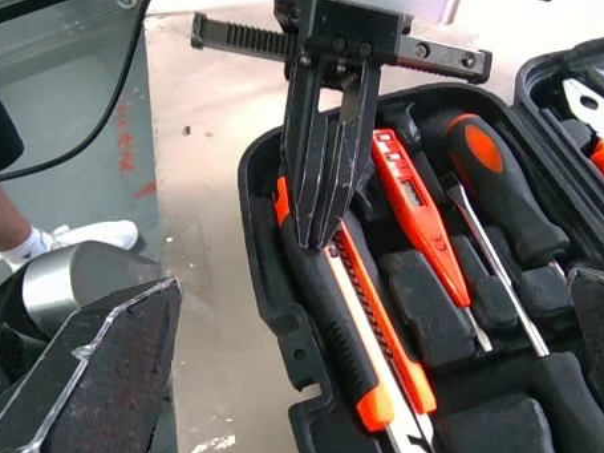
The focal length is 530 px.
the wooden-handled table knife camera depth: Wooden-handled table knife not visible.
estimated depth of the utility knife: 189 mm.
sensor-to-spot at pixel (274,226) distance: 226 mm.
